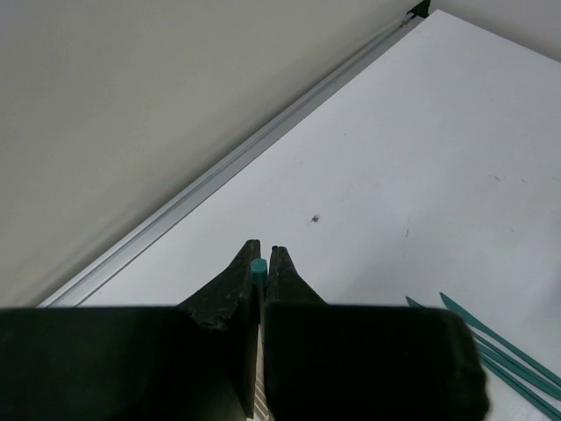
Which one's nearer, the point at <430, 230> or the teal utensil seen at <258, 268>? Reply in plain English.
The teal utensil seen at <258, 268> is nearer the lens.
Which one's nearer, the point at <490, 310> or the point at <230, 151>? Reply in plain English.
The point at <490, 310> is nearer the lens.
Which one's nearer, the point at <310, 101> or the point at <456, 281>? Reply in plain English.
The point at <456, 281> is nearer the lens.
Which one's nearer, the point at <287, 290> or the point at <329, 296>? Reply in plain English.
The point at <287, 290> is nearer the lens.
For the log: distance between the teal utensil seen at <258, 268> and the point at <490, 310>? Reply in plain English.
0.427 metres or so.
